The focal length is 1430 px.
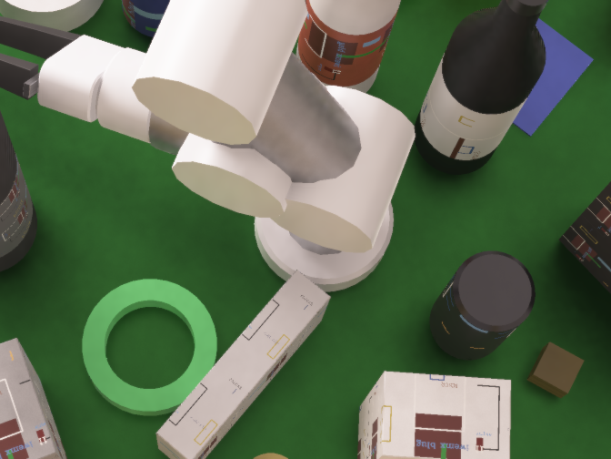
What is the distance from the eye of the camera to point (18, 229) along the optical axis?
1.167 m

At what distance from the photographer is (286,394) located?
1216 millimetres

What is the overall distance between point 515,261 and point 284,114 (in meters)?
0.252

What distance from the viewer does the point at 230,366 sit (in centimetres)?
112.8

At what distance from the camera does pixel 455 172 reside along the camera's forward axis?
127.8 centimetres

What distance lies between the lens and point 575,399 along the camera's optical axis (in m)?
1.234

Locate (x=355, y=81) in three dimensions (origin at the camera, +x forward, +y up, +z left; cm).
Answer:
(124.9, 12.9, -4.3)

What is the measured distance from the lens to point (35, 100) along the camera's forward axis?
1.273 metres

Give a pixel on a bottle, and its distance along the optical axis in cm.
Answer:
(480,86), 110.1 cm

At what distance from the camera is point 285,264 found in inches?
47.71

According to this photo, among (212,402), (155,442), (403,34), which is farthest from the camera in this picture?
(403,34)

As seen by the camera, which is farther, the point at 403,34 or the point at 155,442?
the point at 403,34

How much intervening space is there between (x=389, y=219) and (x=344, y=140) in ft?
0.634

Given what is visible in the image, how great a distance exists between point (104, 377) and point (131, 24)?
0.327 meters

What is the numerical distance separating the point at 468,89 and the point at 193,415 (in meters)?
0.332

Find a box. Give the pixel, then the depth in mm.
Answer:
(244,370), 1128 mm

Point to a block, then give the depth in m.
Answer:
(555, 370), 1.215 m

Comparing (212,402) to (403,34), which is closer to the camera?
(212,402)

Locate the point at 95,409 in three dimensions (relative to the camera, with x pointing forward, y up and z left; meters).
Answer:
(1.199, -0.151, 0.177)

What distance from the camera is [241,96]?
3.061ft
